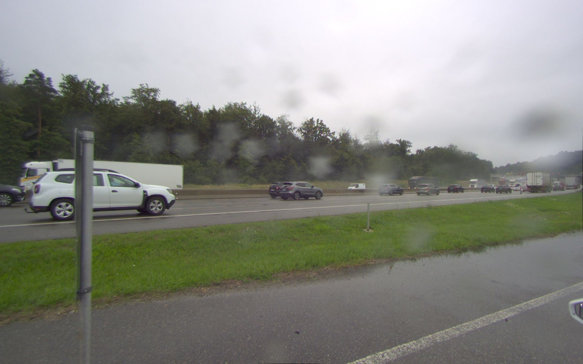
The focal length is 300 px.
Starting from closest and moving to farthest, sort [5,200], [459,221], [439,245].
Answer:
[439,245] < [5,200] < [459,221]

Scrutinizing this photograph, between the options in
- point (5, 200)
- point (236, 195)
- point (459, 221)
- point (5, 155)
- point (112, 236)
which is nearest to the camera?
point (112, 236)

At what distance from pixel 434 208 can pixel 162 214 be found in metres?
12.0

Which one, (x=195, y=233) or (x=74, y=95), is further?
(x=195, y=233)

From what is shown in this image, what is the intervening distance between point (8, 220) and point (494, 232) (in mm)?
14261

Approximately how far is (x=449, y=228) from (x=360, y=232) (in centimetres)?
284

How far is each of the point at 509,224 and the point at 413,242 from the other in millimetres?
5593

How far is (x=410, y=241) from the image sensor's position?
7.10 meters

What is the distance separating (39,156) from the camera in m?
58.4

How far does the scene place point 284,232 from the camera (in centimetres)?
807

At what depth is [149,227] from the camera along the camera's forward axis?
7.34 m

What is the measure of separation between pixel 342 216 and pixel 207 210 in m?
5.46

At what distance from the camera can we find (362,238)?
337 inches

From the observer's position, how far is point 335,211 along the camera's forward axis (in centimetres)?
1147

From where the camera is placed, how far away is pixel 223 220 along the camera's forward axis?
849 centimetres

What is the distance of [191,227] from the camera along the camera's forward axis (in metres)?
7.49

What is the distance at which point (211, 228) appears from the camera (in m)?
7.55

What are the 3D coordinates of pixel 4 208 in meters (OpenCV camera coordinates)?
(-8.10, 0.65, 8.38)

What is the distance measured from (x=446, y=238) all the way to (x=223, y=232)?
219 inches

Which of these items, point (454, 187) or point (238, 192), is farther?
point (454, 187)

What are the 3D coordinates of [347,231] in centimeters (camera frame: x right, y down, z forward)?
(165, 141, 925)

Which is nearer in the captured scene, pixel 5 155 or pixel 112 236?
pixel 112 236

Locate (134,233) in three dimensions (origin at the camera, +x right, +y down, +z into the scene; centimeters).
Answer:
(-351, 104, 660)
